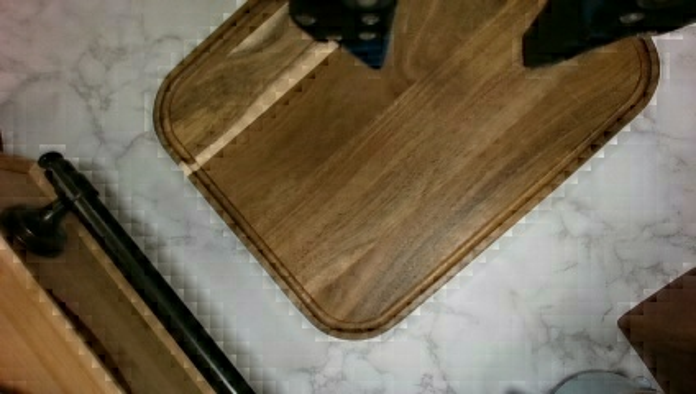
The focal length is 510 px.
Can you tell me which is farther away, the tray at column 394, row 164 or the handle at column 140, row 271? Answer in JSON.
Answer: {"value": "tray"}
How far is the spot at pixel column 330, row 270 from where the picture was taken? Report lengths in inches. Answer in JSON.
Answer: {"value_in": 17.5}
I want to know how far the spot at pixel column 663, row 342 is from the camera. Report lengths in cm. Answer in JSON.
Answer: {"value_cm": 37.9}
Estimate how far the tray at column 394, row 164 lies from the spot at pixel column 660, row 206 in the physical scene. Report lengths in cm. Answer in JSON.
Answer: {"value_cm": 23.6}
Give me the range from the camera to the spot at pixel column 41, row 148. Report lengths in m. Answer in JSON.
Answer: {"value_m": 0.498}
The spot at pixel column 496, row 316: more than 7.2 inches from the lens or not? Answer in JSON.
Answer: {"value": true}
